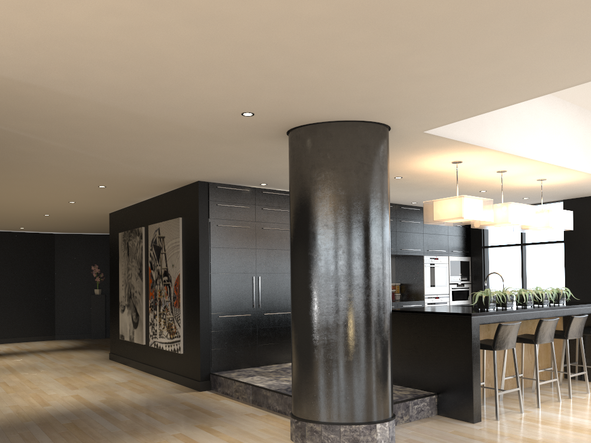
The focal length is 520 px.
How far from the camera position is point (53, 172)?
6266mm

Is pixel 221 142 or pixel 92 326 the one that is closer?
pixel 221 142

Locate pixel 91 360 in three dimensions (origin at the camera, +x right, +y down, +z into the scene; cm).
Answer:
(-378, 257, 945)

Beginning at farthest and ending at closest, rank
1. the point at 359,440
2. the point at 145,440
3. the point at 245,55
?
the point at 145,440
the point at 359,440
the point at 245,55

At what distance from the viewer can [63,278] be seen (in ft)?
43.7

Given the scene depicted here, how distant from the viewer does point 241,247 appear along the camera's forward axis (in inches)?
280

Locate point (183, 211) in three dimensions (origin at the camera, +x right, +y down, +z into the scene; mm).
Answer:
(-1535, -137, 7189)

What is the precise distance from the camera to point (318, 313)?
170 inches

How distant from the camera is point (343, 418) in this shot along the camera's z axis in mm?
4160

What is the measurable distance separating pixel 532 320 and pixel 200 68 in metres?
5.48

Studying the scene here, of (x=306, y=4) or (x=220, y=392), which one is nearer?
(x=306, y=4)

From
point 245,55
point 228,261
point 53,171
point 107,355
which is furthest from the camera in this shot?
point 107,355

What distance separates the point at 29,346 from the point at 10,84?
1005 cm

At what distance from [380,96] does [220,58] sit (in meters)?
1.26

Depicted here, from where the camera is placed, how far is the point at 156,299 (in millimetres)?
7747

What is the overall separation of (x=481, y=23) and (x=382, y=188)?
5.96ft

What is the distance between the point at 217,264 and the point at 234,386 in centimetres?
163

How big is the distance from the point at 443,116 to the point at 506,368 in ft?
11.6

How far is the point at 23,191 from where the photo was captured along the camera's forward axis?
24.5 feet

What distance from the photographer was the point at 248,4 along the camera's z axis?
8.62 ft

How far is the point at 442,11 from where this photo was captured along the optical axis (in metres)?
2.71

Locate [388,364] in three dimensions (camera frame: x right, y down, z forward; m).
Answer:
(0.79, 1.21, 4.32)

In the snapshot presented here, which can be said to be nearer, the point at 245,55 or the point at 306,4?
the point at 306,4
